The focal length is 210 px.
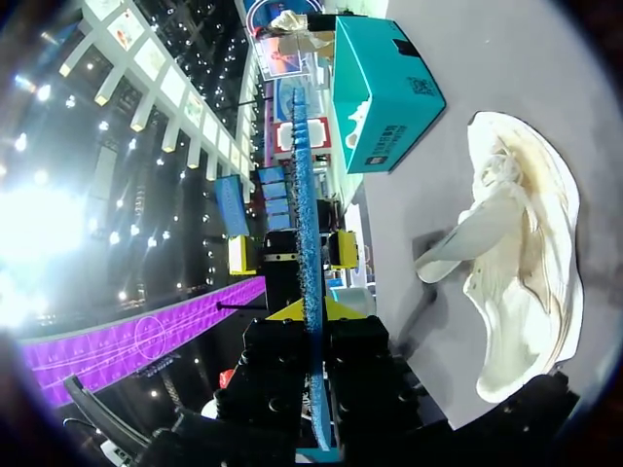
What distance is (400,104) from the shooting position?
10.58 inches

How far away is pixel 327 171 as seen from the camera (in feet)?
27.074

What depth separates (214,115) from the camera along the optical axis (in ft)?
22.558

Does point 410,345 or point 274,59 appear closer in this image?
point 410,345

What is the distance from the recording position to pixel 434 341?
35.8cm

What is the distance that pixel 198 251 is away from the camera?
6.345 m

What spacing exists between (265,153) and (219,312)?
6.710 meters

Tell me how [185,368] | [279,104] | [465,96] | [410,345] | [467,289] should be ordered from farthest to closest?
[279,104] > [185,368] > [410,345] > [465,96] > [467,289]

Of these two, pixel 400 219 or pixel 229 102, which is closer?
pixel 400 219

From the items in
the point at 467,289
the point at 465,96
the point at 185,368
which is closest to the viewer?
the point at 467,289

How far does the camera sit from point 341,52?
411 mm

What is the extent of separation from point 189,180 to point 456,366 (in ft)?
25.079

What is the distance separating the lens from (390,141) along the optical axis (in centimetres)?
40.4

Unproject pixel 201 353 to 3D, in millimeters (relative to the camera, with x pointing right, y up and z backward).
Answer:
(-3943, -4522, -5313)

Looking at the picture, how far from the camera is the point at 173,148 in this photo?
506.2 cm

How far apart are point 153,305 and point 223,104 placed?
8.355 m

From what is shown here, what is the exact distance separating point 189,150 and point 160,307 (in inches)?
207.06

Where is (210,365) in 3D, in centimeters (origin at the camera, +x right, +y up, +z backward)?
(-384.5, -520.7, -552.2)

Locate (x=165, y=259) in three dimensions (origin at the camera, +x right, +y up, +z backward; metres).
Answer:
(-4.457, -1.066, -4.920)

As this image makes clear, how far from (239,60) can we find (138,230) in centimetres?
882.2

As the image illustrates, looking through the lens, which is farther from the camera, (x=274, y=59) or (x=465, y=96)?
(x=274, y=59)

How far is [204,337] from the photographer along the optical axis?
584.1cm

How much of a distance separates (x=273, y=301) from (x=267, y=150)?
8582 millimetres
